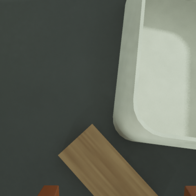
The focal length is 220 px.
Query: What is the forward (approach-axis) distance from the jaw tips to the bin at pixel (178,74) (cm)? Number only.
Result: 11.9
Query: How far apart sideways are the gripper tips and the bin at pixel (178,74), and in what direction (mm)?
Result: right by 67
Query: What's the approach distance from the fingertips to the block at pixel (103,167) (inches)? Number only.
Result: 1.8
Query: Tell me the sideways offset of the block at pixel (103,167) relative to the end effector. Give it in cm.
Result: left by 1.1
